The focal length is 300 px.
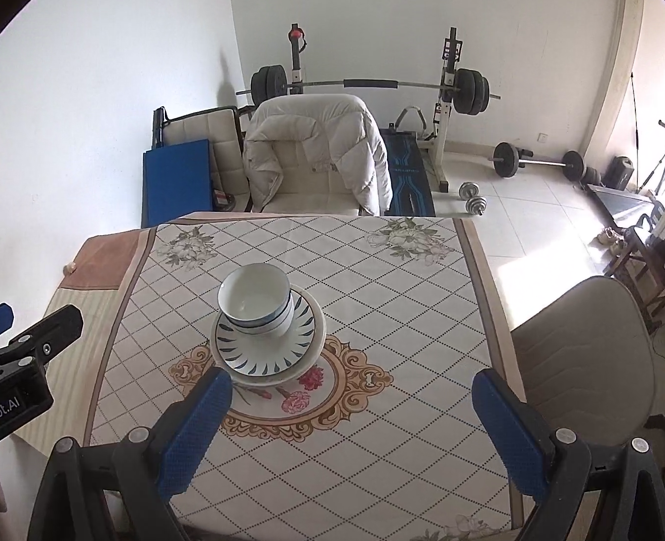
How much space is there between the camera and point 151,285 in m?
0.644

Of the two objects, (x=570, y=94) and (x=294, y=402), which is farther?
(x=570, y=94)

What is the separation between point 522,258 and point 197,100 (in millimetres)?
2106

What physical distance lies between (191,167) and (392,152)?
132.8 centimetres

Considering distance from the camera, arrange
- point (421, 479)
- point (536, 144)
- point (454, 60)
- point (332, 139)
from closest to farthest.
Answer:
point (421, 479)
point (332, 139)
point (454, 60)
point (536, 144)

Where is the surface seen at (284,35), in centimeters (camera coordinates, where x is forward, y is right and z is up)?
(169.8, -37.4, 170.3)

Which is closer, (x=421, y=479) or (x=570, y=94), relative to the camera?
(x=421, y=479)

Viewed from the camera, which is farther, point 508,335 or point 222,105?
point 222,105

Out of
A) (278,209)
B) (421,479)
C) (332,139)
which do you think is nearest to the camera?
(421,479)

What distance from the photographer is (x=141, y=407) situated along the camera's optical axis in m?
0.455

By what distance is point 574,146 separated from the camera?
201.4 cm

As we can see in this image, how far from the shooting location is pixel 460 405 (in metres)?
0.432

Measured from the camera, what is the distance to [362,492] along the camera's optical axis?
1.184ft

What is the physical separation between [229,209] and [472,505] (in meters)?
1.322

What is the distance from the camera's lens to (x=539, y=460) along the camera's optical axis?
6.1 cm

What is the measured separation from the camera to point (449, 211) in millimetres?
1819

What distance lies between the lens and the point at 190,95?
52.90 inches

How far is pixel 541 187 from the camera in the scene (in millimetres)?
2036

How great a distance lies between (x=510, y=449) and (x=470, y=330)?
1.596ft

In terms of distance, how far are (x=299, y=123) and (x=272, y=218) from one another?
1.746 feet

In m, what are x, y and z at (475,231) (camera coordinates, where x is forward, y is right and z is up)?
(0.680, 0.348, 0.097)

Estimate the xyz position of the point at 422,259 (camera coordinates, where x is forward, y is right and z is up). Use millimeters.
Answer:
(634, 193, 24)

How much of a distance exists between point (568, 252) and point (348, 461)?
1979 mm
